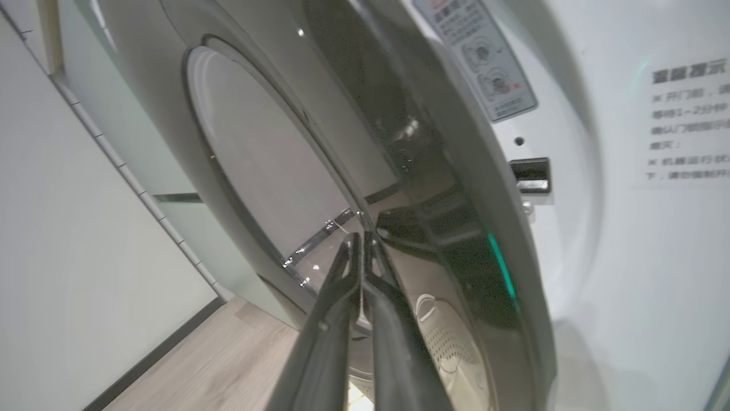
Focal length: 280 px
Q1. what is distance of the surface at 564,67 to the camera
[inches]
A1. Roughly 3.9 in.

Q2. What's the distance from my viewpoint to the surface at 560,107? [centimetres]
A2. Roughly 10.6 cm.

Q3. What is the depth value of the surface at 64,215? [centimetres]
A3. Roughly 78.3 cm.

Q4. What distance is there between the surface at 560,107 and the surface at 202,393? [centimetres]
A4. Roughly 87.8 cm.

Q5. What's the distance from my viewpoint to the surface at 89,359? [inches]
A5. Roughly 33.5 in.

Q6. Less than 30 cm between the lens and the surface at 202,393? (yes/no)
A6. No.

